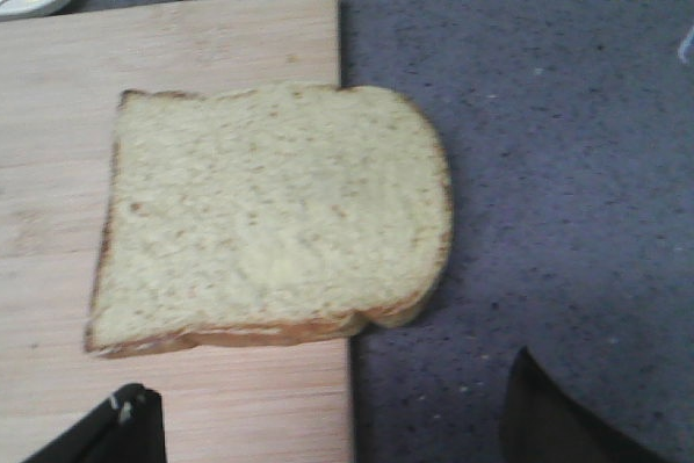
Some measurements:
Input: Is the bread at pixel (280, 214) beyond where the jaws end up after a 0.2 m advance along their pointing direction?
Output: No
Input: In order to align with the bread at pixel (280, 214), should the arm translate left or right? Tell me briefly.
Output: Left.
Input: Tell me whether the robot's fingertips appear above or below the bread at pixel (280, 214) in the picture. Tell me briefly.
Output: The robot's fingertips appear below the bread at pixel (280, 214) in the picture.
